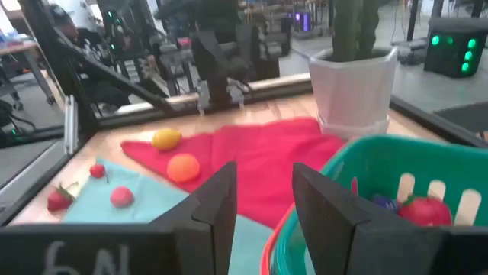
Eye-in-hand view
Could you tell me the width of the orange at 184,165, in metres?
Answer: Somewhere near 0.053 metres.
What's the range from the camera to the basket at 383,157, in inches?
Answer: 10.9 inches or so.
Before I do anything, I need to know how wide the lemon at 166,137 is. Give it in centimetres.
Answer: About 5.0 centimetres across.
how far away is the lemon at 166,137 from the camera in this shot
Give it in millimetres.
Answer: 498 millimetres from the camera.
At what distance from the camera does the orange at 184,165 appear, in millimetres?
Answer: The orange at 184,165 sits about 402 millimetres away.
